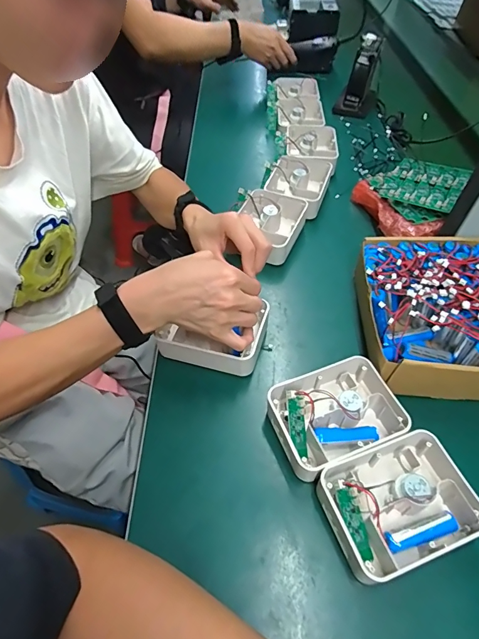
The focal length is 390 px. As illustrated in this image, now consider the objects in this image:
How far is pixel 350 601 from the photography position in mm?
341

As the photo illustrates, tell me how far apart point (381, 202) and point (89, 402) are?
0.569m

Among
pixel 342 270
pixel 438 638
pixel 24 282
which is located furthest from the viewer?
pixel 342 270

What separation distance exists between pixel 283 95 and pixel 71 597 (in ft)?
3.224

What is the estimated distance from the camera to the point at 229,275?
402mm

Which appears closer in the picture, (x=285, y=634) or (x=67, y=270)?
(x=285, y=634)

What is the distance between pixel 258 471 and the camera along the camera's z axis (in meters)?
0.412

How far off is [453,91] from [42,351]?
59.81 inches

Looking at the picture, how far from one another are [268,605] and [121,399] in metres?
0.424

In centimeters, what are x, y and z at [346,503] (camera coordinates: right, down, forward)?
(10.0, 17.2, 36.6)

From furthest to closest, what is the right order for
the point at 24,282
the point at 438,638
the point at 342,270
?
the point at 342,270
the point at 24,282
the point at 438,638

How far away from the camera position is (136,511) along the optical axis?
1.274 feet

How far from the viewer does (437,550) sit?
33.1 centimetres

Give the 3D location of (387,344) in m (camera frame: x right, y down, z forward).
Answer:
(0.185, 0.031, 0.486)

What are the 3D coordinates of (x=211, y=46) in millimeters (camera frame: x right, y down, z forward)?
(-66, -646, 924)

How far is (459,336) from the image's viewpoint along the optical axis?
47.8 cm

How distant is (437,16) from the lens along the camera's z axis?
1.443m

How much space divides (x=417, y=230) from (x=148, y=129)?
0.913 meters

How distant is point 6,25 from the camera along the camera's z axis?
0.325 meters

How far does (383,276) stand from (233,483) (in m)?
0.303

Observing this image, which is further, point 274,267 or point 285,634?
point 274,267

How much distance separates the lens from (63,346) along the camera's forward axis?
380 mm

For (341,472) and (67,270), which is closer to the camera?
(341,472)
